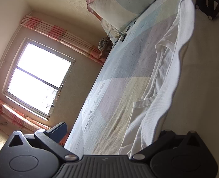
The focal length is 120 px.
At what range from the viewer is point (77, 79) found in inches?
89.04

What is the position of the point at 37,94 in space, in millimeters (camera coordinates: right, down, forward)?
(-1565, 98, 2181)

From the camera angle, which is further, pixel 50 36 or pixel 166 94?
pixel 50 36

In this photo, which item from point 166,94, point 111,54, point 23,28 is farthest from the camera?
point 23,28

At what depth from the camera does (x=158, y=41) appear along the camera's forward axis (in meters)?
0.30

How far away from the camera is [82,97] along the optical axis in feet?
7.48

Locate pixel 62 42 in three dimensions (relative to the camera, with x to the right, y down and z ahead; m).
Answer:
(-0.919, -0.925, 2.039)

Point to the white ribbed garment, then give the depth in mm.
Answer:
(166, 90), 128 mm

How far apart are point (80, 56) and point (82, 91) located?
726mm

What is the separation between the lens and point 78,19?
73.81 inches

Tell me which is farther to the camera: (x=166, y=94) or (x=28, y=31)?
(x=28, y=31)

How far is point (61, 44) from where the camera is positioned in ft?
7.06

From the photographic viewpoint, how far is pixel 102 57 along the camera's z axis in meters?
2.09

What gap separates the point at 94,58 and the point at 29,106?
176.5 cm

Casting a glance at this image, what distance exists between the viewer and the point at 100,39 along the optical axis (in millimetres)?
2268

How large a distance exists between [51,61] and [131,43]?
216.3 centimetres

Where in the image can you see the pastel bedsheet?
[121,78]

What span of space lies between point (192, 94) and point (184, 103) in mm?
18

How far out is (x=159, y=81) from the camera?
0.726 ft
